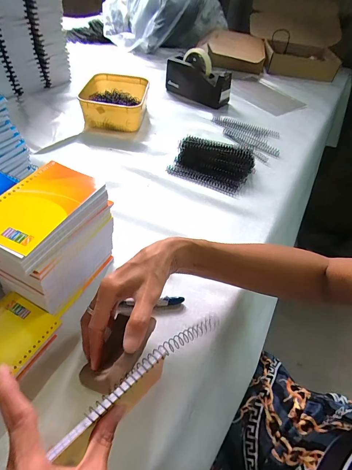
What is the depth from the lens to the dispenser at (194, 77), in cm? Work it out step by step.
Opposite edges: (166, 65), (230, 91)
True size parallel to the image plane ≈ 20.8 cm
Apparent size = √((230 - 166)² + (91 - 65)²) = 69 px
Focal length ≈ 280 px
Distance = focal length · true size / apparent size = 280 · 20.8 / 69 = 84.4 cm
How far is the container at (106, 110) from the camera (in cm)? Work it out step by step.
Opposite edges: (77, 98), (147, 98)
True size parallel to the image plane ≈ 18.5 cm
Apparent size = 147 - 77 = 70 px
Distance = focal length · true size / apparent size = 280 · 18.5 / 70 = 74.0 cm
